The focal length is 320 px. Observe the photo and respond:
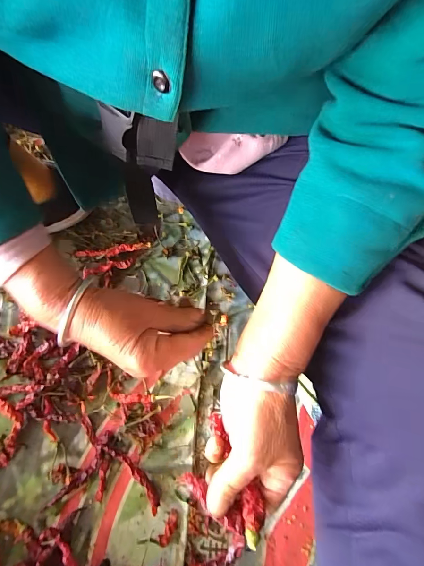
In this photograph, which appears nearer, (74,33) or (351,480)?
(74,33)

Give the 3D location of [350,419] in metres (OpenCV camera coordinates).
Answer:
(0.102, 0.101, 0.240)

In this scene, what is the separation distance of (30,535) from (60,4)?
1.503ft

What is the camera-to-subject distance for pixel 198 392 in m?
0.410

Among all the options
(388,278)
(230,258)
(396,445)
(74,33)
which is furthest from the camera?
(230,258)

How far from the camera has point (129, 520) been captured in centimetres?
35.5

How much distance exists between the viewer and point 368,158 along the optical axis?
216 millimetres

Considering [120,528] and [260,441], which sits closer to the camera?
[260,441]

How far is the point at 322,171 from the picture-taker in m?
0.233

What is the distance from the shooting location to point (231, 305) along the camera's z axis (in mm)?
465

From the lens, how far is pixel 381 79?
191mm

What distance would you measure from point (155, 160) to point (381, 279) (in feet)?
0.677

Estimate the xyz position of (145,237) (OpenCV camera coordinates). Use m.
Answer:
(-0.105, -0.072, 0.507)

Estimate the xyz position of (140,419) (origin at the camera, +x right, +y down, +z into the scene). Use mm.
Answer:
(-87, 165, 390)

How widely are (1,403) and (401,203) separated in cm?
46.2

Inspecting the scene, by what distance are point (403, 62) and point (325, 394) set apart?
22.7cm

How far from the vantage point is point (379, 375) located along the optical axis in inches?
8.85

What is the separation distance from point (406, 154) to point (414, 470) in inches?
8.11

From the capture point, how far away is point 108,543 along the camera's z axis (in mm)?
349

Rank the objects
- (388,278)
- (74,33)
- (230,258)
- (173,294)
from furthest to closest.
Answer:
(173,294) > (230,258) > (388,278) > (74,33)

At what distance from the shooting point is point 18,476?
36.9 cm

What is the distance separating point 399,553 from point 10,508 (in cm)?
38.3

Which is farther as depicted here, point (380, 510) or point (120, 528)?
point (120, 528)
